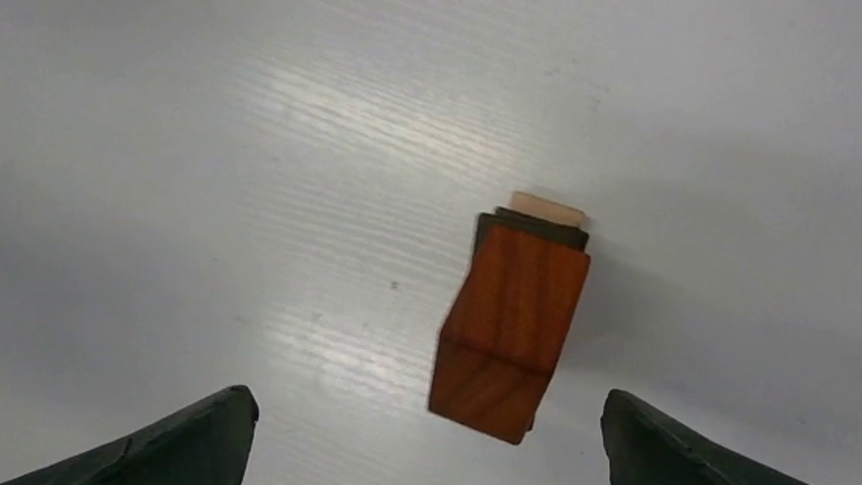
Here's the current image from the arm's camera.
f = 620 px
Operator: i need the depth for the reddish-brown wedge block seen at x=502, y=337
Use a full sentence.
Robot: The camera sees the reddish-brown wedge block seen at x=502, y=337 at a depth of 16.7 cm.
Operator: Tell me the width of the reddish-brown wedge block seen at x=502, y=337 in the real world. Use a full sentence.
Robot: The reddish-brown wedge block seen at x=502, y=337 is roughly 3.2 cm across.
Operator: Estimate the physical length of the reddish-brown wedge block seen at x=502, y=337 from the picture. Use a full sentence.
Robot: Based on the photo, the length of the reddish-brown wedge block seen at x=502, y=337 is estimated at 5.6 cm.
